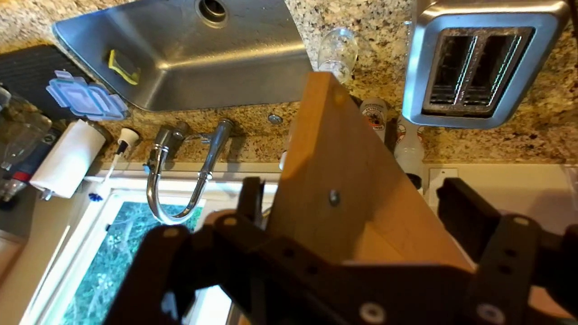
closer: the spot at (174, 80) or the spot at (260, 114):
the spot at (260, 114)
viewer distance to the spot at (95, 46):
107.0 cm
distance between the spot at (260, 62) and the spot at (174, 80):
38.1 cm
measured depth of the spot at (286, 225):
14.5 cm
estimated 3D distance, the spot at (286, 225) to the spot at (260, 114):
96.0 cm
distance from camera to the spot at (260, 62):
114.3 cm
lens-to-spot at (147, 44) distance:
125.2 cm
